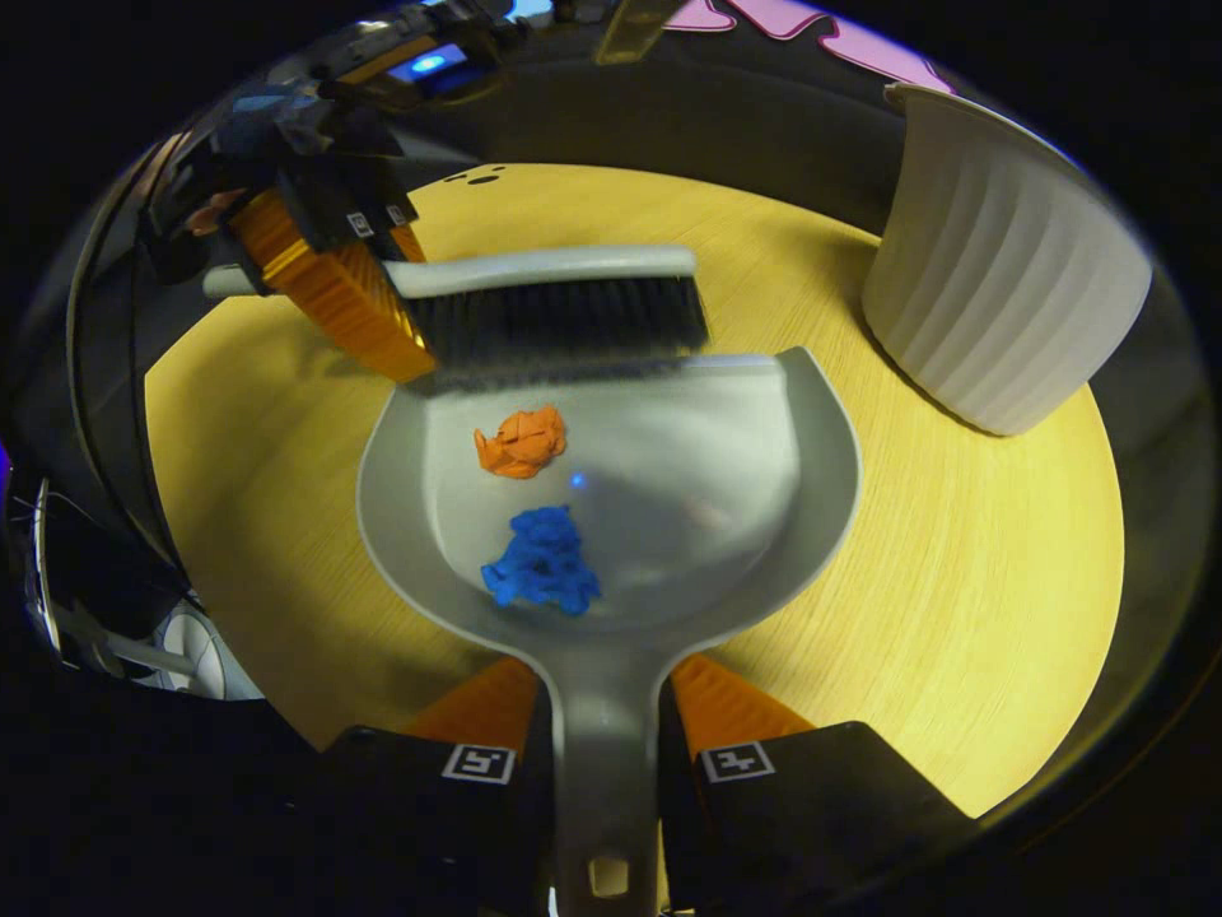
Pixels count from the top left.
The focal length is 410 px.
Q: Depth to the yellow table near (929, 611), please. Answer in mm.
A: Around 124 millimetres.
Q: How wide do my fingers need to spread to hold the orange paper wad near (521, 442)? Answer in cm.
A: Around 4.0 centimetres.
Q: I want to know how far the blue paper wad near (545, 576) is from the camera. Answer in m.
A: Around 0.145 metres.
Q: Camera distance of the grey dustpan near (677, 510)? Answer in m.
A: Around 0.157 metres.
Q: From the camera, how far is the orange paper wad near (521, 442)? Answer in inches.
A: Around 6.6 inches.
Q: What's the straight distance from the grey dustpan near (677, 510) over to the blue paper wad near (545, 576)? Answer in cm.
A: Around 5.9 centimetres.
